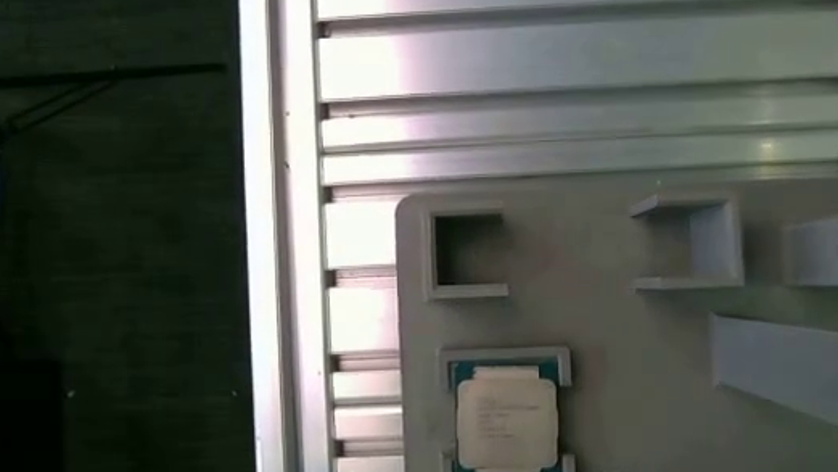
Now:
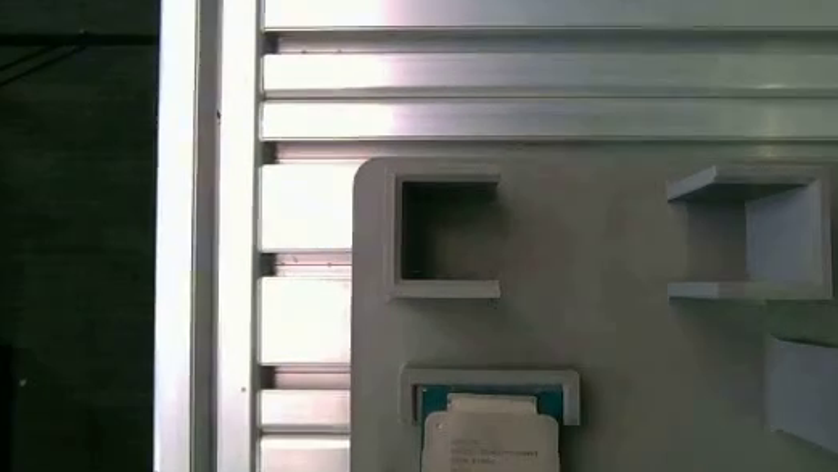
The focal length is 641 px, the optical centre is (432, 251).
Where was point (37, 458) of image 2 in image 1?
[88, 463]
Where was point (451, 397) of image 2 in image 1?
[476, 369]
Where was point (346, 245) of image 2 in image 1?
[391, 261]
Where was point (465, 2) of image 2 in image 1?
[472, 73]
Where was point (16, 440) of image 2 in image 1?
[68, 448]
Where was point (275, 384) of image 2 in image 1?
[343, 368]
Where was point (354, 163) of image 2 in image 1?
[395, 198]
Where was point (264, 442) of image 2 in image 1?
[337, 411]
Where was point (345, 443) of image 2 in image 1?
[398, 409]
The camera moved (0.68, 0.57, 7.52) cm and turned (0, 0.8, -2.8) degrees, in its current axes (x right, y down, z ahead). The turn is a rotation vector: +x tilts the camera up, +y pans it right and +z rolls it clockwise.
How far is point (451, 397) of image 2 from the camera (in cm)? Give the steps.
In image 1: (476, 369)
Lens distortion: small
Corrected for the turn = (476, 369) rotated by (0, -0.8, 2.8) degrees = (461, 371)
Parallax in y = 371 - 397 = -26 px
Pixels from centre = 371 - 251 = 120 px
Depth = (focal length * move down - pixels from centre * move ahead) / parallax = (641 * 0.57 - 120 * 7.52) / (-26) = (365.37 - 902.4) / (-26) = -537.03 / (-26) = 20.7 cm
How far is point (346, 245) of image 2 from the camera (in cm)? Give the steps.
In image 1: (391, 261)
Lens distortion: small
Corrected for the turn = (391, 261) rotated by (0, -0.8, 2.8) degrees = (382, 259)
Parallax in x = 382 - 346 = 36 px
Pixels from centre = 382 - 432 = -50 px
Depth = (focal length * move right - pixels from centre * move ahead) / parallax = (641 * 0.68 - (-50) * 7.52) / 36 = (435.88 - (-376)) / 36 = 811.88 / 36 = 22.6 cm
